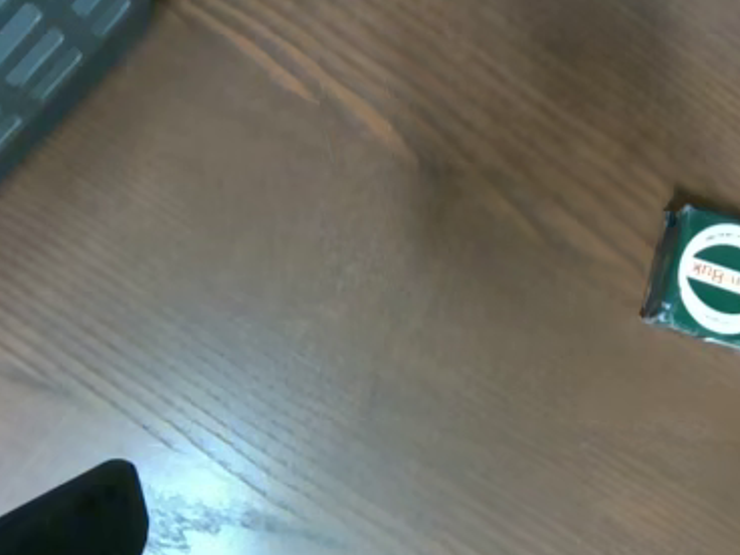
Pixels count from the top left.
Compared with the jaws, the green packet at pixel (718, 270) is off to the right.
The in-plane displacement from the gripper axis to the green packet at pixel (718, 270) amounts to 13.4 centimetres to the right and 7.4 centimetres down.
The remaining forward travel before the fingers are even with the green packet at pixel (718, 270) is 22.6 centimetres.
